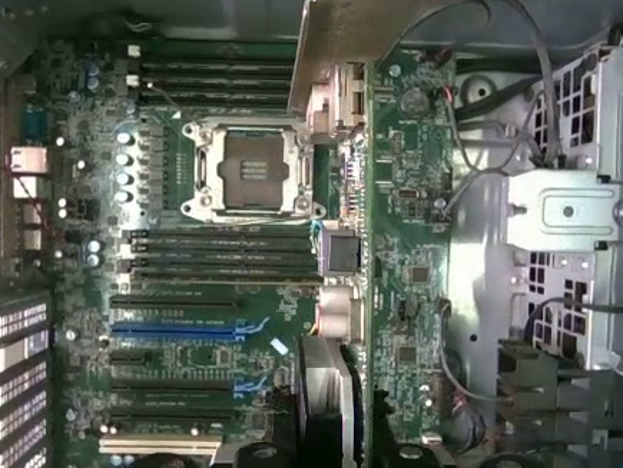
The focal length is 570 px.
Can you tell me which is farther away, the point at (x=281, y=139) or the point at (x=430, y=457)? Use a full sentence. Between the point at (x=281, y=139) and the point at (x=430, y=457), the object deeper in the scene is the point at (x=281, y=139).
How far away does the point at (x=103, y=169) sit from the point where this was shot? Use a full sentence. The image puts the point at (x=103, y=169) at a depth of 39.9 centimeters.
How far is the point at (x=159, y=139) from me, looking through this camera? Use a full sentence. From the lens, the point at (x=159, y=139) is about 39.9 centimeters away.
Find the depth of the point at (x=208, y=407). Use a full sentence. Looking through the camera, the point at (x=208, y=407) is about 40.4 centimeters away.
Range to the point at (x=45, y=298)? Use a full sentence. The camera sees the point at (x=45, y=298) at a depth of 38.5 centimeters.
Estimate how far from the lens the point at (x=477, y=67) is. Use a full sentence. Along the camera's viewing axis, the point at (x=477, y=67) is 42.7 centimeters out.
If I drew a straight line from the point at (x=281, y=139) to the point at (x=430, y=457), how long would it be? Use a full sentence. The segment joining the point at (x=281, y=139) and the point at (x=430, y=457) has a length of 31.7 centimeters.
